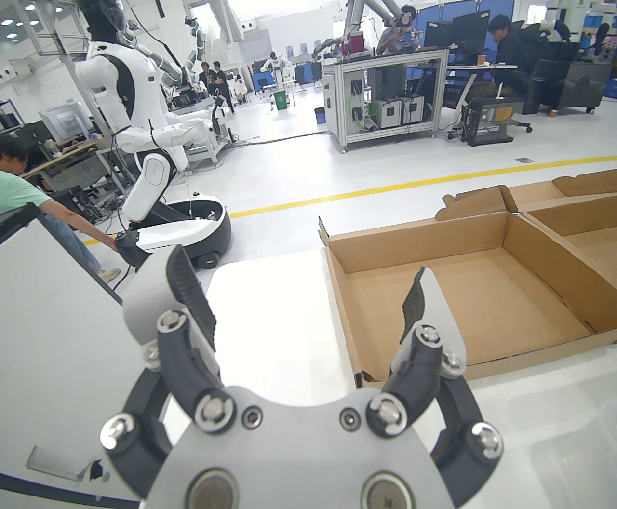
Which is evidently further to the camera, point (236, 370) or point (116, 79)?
point (116, 79)

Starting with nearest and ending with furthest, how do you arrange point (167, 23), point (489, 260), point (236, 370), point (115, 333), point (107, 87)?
point (236, 370) < point (489, 260) < point (115, 333) < point (107, 87) < point (167, 23)

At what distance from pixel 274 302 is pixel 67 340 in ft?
1.245

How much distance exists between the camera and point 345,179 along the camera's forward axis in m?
2.305

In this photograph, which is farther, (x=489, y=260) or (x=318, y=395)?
(x=489, y=260)

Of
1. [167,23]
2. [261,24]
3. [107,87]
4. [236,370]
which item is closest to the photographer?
[236,370]

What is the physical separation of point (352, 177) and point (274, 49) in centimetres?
485.9

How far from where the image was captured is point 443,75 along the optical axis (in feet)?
7.865

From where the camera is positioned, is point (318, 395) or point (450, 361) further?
point (318, 395)

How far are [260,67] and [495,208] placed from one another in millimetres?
7146

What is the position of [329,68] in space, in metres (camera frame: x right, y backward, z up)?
(0.325, -2.483, 2.111)

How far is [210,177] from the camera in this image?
2993mm

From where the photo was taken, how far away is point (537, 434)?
7.85 inches

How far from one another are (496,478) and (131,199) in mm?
1766

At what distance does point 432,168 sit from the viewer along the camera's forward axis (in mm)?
2179

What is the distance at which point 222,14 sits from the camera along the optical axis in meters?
4.614

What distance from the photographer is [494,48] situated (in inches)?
89.91

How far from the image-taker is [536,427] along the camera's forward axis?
0.204 m

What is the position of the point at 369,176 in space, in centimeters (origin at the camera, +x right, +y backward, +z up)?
(67.9, -226.0, 80.2)

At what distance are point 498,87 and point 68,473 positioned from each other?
392.0cm

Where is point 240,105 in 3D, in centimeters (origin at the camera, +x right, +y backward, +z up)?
(-158.9, -597.1, 404.5)

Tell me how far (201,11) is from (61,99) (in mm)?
3389

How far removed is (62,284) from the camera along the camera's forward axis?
1.304ft
